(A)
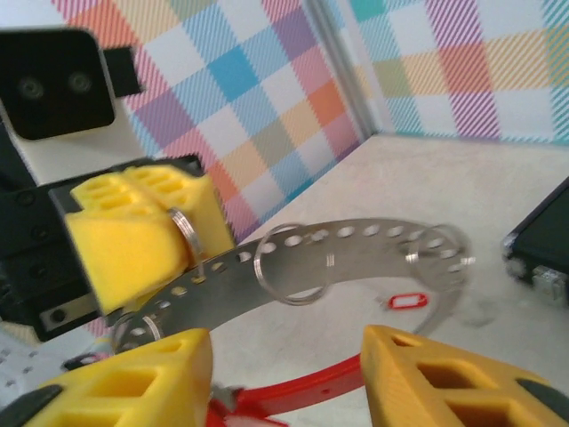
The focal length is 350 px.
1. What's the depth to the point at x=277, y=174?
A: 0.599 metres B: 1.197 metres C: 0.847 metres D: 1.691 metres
C
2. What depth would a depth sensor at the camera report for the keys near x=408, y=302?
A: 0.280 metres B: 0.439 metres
B
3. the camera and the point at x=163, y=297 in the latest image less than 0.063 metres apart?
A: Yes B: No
B
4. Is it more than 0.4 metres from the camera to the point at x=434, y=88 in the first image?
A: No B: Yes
B
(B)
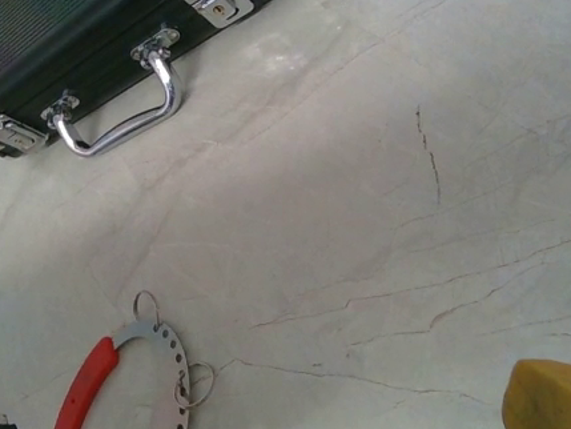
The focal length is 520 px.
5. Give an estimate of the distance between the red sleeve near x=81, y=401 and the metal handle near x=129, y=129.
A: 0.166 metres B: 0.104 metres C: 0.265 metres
A
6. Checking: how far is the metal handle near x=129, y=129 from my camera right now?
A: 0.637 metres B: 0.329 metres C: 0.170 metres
B
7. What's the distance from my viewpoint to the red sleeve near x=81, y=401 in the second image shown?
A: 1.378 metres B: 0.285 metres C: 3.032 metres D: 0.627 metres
B
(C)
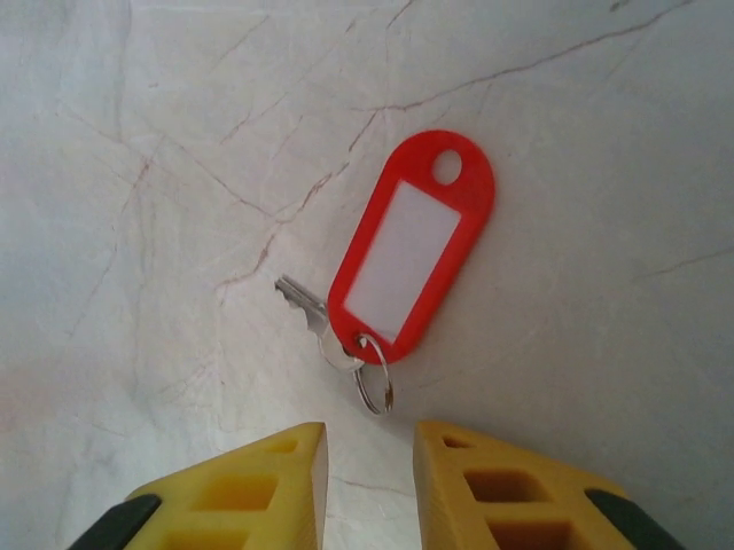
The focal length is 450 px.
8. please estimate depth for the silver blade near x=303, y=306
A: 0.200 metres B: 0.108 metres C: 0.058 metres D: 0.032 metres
B
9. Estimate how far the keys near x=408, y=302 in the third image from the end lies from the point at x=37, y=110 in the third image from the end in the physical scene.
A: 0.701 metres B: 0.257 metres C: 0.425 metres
C
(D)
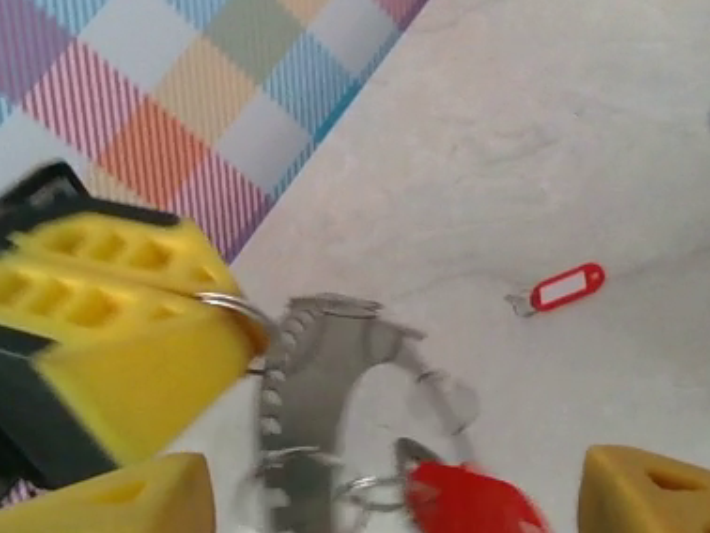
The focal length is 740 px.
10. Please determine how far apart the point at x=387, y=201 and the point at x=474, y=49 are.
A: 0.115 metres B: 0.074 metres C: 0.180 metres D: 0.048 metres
C
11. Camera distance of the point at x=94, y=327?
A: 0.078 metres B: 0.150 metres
B
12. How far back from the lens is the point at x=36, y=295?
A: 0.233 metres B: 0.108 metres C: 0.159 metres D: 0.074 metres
C
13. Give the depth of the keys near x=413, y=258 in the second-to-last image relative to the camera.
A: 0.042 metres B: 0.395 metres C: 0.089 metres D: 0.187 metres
C
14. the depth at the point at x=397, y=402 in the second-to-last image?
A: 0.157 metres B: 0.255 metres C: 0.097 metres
C
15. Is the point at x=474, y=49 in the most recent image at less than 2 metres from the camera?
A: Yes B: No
A
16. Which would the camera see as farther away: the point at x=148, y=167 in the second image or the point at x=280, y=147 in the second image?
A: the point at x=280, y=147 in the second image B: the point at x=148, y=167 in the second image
B
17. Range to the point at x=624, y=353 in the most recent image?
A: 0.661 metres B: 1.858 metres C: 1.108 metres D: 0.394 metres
D
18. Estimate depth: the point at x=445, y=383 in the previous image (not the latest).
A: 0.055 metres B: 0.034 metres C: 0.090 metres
C
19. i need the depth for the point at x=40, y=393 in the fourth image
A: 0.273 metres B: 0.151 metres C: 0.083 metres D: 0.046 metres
B
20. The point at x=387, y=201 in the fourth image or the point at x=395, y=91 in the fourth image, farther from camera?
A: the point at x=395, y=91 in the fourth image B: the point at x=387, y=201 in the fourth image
A
